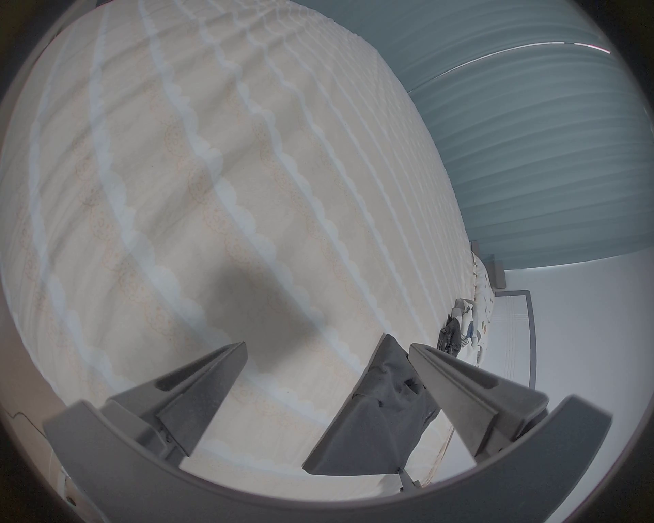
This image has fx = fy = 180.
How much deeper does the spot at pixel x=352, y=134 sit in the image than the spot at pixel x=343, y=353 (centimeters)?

roughly 6.1 centimetres

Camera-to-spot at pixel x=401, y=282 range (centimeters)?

roughly 29.3 centimetres

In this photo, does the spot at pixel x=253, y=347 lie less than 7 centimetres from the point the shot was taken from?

no

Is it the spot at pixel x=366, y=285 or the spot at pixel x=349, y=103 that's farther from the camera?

the spot at pixel x=349, y=103

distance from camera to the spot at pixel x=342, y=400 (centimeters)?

roughly 18.0 centimetres

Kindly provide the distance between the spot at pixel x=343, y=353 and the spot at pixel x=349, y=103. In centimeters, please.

roughly 41.2 centimetres

